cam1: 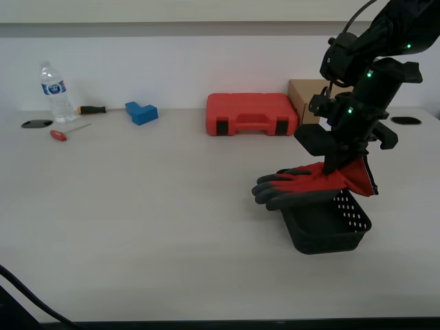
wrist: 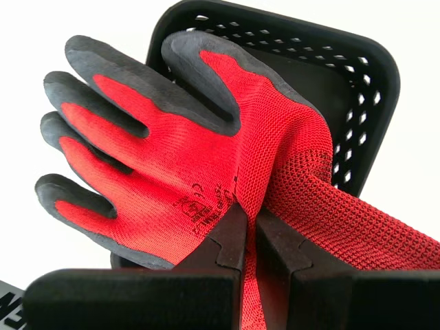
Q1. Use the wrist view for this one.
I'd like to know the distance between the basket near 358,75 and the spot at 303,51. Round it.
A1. Close to 0.04 meters.

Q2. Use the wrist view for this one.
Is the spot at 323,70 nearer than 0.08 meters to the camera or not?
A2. No.

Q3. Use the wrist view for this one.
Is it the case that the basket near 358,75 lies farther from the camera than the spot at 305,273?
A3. Yes.

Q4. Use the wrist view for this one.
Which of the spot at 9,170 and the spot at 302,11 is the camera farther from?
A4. I think the spot at 9,170.

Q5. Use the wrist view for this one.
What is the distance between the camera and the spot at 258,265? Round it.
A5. 0.09 meters.

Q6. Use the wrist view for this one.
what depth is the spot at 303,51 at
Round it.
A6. It's 0.17 meters away.

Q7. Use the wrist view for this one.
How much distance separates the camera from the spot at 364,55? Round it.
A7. Roughly 0.14 meters from the viewpoint.

